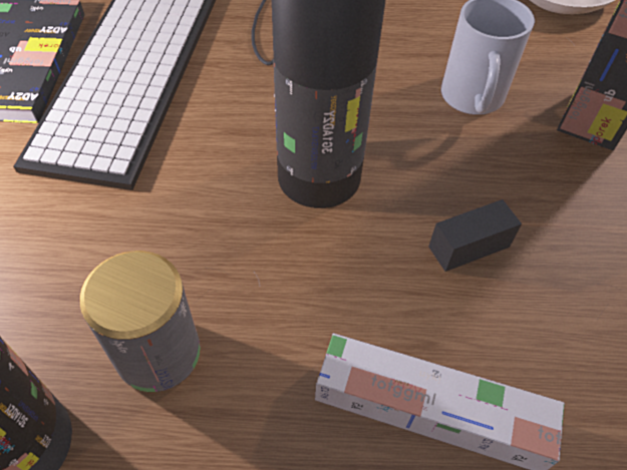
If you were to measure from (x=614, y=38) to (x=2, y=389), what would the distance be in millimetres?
591

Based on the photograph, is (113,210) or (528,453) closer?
(528,453)

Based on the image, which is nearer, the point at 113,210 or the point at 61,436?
the point at 61,436

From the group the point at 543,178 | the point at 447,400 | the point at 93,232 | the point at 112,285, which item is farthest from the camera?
the point at 543,178

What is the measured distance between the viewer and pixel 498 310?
55.9 cm

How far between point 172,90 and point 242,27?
15.1cm

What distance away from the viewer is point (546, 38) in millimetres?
786

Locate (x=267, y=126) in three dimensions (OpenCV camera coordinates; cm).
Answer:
(-5.2, -12.1, 68.7)

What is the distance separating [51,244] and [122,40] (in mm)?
295

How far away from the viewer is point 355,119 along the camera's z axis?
0.535m

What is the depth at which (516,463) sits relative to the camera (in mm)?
477

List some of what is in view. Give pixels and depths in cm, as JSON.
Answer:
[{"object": "mug", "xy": [486, 53], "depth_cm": 63.9}, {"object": "book", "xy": [2, 60], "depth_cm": 71.0}, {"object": "box", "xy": [441, 403], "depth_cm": 46.9}, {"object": "block", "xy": [474, 235], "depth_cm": 56.0}]

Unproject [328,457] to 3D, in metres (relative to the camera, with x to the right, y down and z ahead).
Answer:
(0.012, 0.176, 0.478)

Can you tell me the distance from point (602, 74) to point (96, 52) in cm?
55.8

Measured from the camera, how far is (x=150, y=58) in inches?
28.51

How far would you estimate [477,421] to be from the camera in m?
0.462

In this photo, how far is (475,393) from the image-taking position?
18.67 inches

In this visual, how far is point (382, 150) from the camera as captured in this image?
2.197 ft
